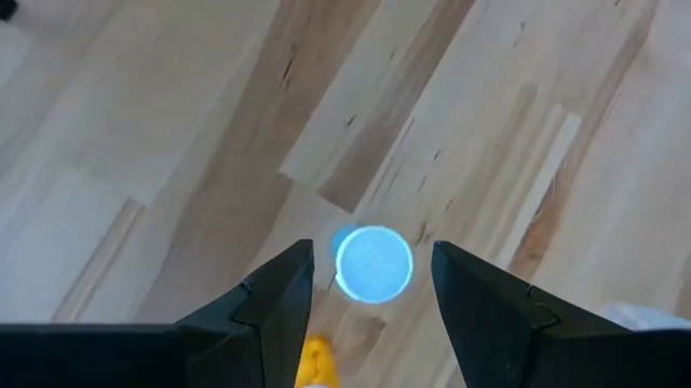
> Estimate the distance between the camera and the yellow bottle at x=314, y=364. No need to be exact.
172 mm
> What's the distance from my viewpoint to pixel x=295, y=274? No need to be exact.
80 mm
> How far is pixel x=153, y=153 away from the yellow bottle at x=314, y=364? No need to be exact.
131 mm
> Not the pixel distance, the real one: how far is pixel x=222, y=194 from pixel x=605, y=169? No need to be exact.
212 mm
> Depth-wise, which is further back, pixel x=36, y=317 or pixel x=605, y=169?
Pixel x=605, y=169
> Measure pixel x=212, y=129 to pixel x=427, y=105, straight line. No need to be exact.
113 mm
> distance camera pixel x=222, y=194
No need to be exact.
175 mm
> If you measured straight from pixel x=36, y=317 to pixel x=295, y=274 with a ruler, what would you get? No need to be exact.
165 mm
